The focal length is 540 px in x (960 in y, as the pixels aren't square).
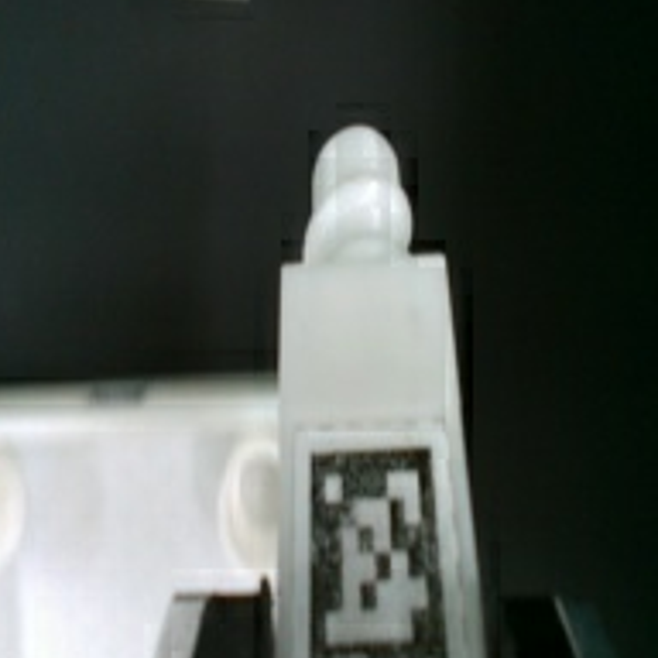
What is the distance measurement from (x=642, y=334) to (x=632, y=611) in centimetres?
7.2

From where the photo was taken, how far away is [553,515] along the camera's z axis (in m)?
0.240

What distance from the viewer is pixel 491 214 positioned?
0.233 metres

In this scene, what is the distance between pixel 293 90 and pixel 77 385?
0.112 meters

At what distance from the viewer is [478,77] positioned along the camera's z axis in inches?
9.09

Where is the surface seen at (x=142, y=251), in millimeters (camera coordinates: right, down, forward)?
(-77, -18, 226)

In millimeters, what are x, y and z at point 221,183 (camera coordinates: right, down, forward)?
(-45, -34, 226)

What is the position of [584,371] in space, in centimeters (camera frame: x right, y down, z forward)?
(11.3, 1.1, 23.8)

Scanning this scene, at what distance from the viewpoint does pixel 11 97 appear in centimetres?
22.0

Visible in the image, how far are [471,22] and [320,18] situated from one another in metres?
0.064

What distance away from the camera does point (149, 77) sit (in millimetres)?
223

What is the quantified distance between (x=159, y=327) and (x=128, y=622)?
0.072 m

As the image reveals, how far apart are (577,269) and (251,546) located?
0.157 metres

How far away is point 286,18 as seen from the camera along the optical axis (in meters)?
0.226

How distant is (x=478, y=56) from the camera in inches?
9.08

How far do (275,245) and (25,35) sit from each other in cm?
10.9

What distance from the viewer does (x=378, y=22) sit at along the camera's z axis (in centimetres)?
22.8

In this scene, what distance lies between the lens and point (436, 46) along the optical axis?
0.229 meters
